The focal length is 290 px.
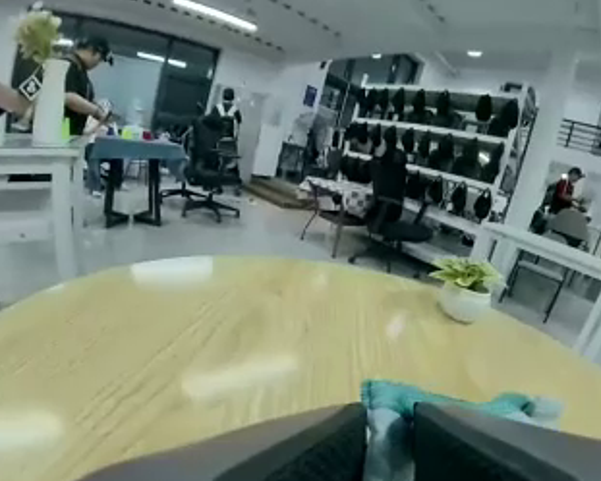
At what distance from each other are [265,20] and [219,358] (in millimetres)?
5450

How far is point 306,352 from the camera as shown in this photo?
0.229 m

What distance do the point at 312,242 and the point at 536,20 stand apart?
11.220 ft

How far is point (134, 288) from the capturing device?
0.282 metres

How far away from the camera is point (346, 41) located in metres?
4.371

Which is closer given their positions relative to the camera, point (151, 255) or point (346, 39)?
point (151, 255)

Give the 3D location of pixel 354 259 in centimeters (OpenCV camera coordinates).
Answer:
(49.8, 18.0, 271.2)

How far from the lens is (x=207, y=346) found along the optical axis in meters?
0.222

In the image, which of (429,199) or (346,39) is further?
(346,39)

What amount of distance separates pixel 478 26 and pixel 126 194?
471.9 cm

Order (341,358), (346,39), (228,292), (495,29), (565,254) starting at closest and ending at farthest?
(341,358)
(228,292)
(565,254)
(495,29)
(346,39)

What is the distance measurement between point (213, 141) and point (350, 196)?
81.03 inches

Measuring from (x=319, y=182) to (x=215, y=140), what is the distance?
5.412 feet

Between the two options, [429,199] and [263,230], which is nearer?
[429,199]

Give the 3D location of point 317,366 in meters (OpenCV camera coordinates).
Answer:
(0.010, 0.096, 0.215)

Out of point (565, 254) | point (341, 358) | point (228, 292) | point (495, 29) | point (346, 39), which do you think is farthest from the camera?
point (346, 39)

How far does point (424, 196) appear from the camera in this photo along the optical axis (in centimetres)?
272.2

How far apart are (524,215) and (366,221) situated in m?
1.648

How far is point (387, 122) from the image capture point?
303.5 cm

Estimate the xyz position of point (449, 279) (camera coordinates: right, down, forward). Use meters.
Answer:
(0.166, 0.043, 0.297)

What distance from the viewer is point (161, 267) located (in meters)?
0.333

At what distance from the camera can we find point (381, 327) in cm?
27.6

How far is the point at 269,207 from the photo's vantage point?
4.431 meters
